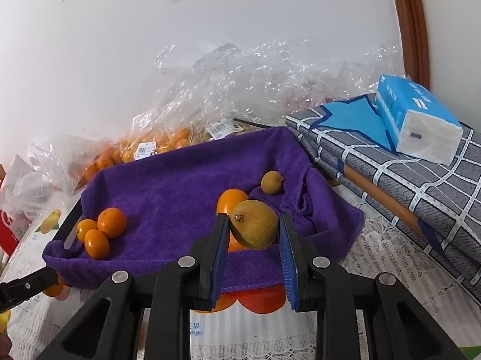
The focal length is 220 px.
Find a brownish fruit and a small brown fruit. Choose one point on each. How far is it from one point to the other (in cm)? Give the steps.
Brownish fruit: pixel (254, 221), depth ≈ 11.2 cm
Small brown fruit: pixel (272, 181), depth ≈ 23.5 cm
Gap across the image ≈ 2.3 cm
Depth gap = 23.5 - 11.2 = 12.3 cm
Total distance = √(gap across the image² + depth gap²) = √(2.3² + 12.3²) = 12.5 cm
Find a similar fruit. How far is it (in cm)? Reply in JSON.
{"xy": [97, 246], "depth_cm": 18.4}
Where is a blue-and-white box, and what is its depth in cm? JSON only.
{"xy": [424, 129], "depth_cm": 18.7}
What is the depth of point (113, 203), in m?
0.29
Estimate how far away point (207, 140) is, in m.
0.37
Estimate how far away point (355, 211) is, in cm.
19.2
